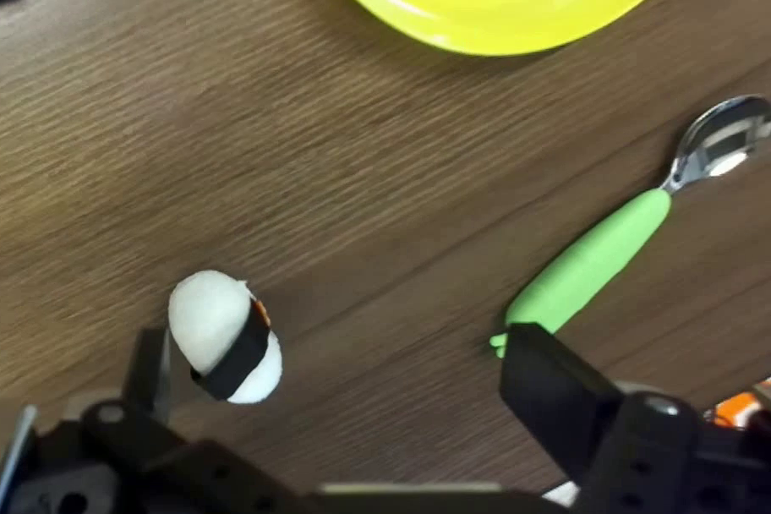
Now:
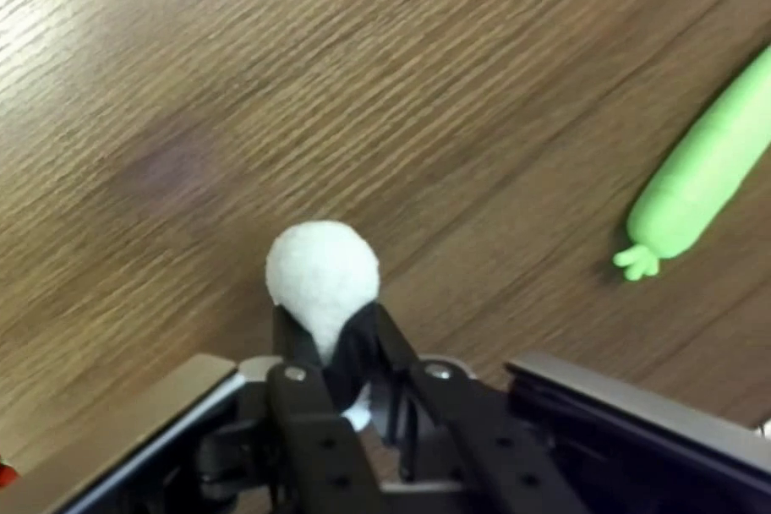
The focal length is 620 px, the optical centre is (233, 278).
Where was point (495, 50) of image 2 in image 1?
[430, 171]
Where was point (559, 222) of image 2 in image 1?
[455, 304]
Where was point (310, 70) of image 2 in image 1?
[287, 165]
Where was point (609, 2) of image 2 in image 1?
[520, 148]
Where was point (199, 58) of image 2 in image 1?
[205, 143]
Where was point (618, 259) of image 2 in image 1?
[492, 340]
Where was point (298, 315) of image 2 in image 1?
moved
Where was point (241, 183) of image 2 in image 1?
[220, 240]
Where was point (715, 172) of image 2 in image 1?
[574, 288]
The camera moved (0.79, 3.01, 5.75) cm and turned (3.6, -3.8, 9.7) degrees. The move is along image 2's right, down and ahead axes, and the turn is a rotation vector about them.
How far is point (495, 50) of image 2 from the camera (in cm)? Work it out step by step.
Match in image 1: (430, 171)
Lens distortion: small
With the camera's turn undone = (430, 171) rotated by (-3.6, 3.8, -9.7) degrees = (456, 173)
Shift in y = 173 - 50 = 123 px
Pixels from centre = 173 - 278 = -105 px
Depth = (focal length × move down - pixels from centre × move ahead) / shift = (620 × 3.01 - (-105) × 5.75) / 123 = (1866.2 - (-603.75)) / 123 = 2469.95 / 123 = 20.1 cm
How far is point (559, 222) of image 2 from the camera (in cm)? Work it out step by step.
Match in image 1: (455, 304)
Lens distortion: small
With the camera's turn undone = (455, 304) rotated by (-3.6, 3.8, -9.7) degrees = (508, 302)
Shift in y = 302 - 222 = 80 px
Pixels from centre = 302 - 278 = 24 px
Depth = (focal length × move down - pixels from centre × move ahead) / shift = (620 × 3.01 - 24 × 5.75) / 80 = (1866.2 - 138) / 80 = 1728.2 / 80 = 21.6 cm
